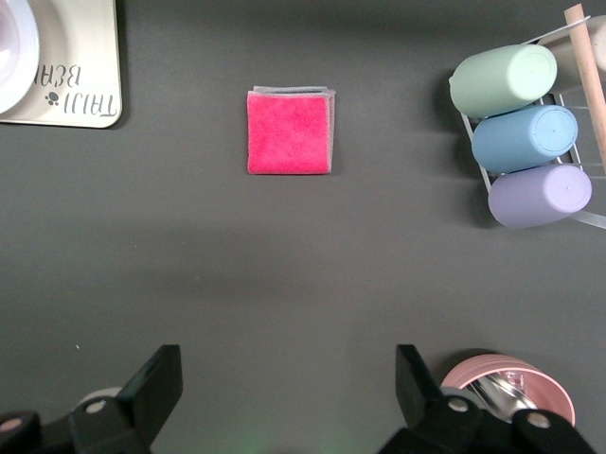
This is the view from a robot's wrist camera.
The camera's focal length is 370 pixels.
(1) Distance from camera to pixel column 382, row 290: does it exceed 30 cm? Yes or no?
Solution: Yes
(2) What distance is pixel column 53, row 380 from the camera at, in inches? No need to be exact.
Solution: 25 in
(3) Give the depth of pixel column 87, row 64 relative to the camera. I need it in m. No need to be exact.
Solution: 0.52 m
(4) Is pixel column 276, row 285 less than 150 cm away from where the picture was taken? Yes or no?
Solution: Yes
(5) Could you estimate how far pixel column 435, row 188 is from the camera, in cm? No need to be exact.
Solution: 55 cm
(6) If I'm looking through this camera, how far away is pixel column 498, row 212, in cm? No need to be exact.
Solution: 48 cm
